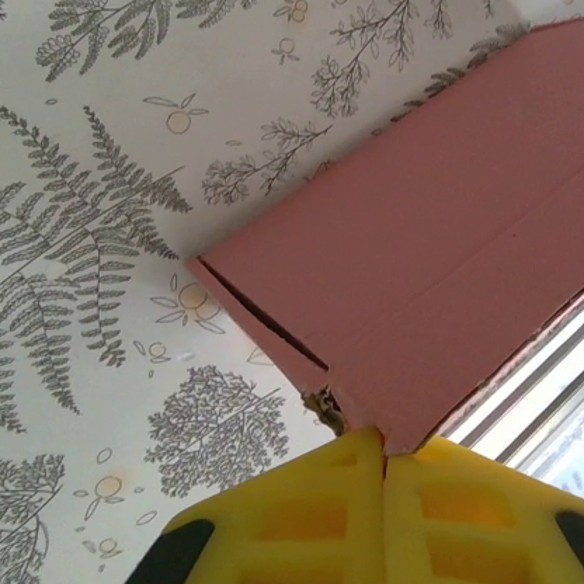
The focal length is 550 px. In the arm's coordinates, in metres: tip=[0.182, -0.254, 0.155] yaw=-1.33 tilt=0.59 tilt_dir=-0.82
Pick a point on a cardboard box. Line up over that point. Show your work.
Cardboard box: at (402, 282)
Spot straight below the gripper: (326, 402)
Gap right in the image ≈ 0.026 m
Gap up in the image ≈ 0.020 m
Image right, in the arm's axes = (cos(yaw), sin(yaw)) = (cos(-1.33), sin(-1.33)) = (0.238, -0.971)
Image up, in the arm's axes = (-sin(yaw), cos(yaw)) = (0.971, 0.238)
Move = gap right * image right + gap up * image up = 0.026 * (0.238, -0.971) + 0.020 * (0.971, 0.238) = (0.026, -0.020) m
New position = tip + move = (0.182, -0.254) + (0.026, -0.020) = (0.208, -0.274) m
Distance to move = sqrt(0.026^2 + (-0.020)^2) = 0.033 m
Lined up before the move (within 0.02 m)? 0.033 >= 0.02, so no
